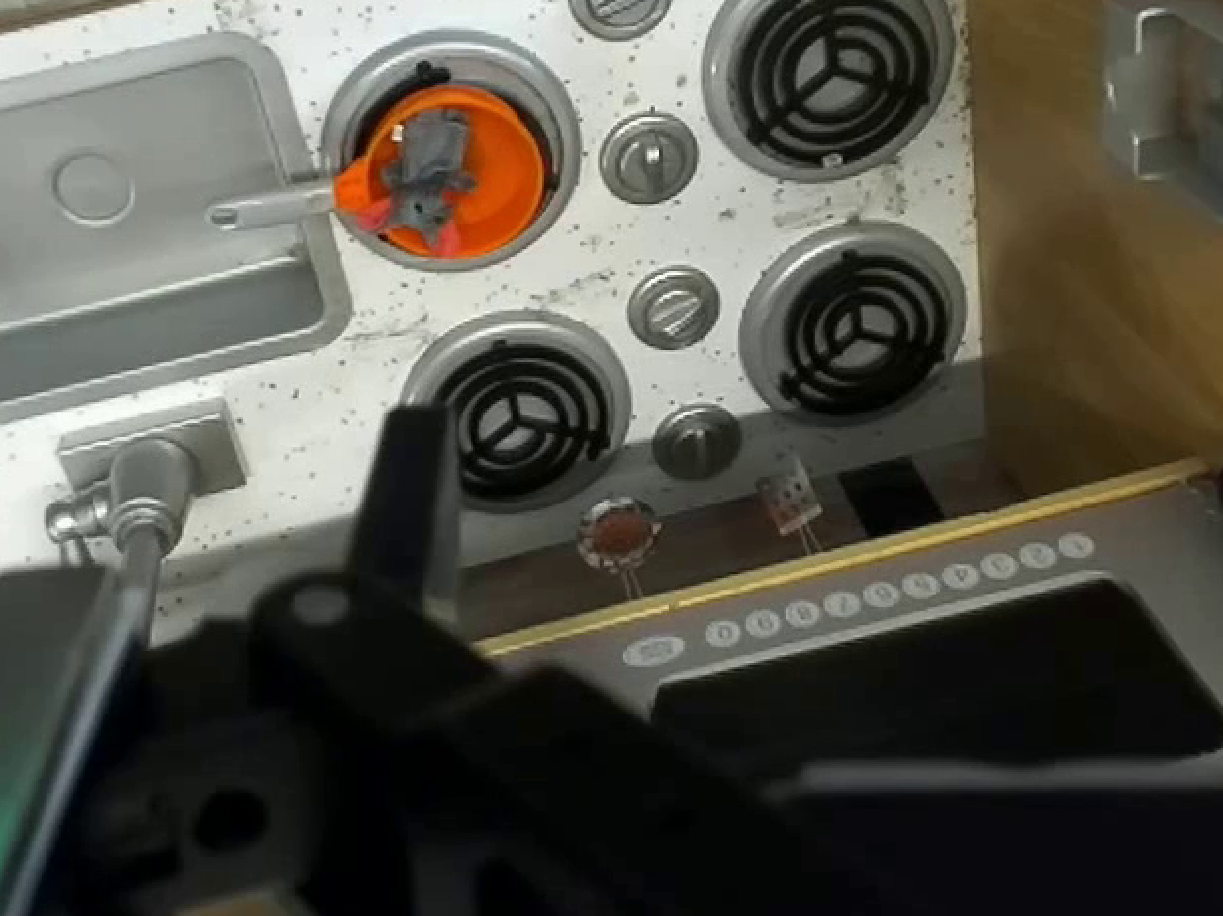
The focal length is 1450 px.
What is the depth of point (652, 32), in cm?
73.7
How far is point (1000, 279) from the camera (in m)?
0.799
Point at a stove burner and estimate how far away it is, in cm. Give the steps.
Position in the image: (861, 329)
Edges: (781, 329), (947, 344)
Size in pixels = sqrt((947 - 781)**2 + (344 - 329)**2) = 167 px
Real size ~ 10.1 cm
Distance from the camera = focal length * real size / size in pixels = 1450 * 10.1 / 167 = 87.7 cm
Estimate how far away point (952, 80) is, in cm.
77.0
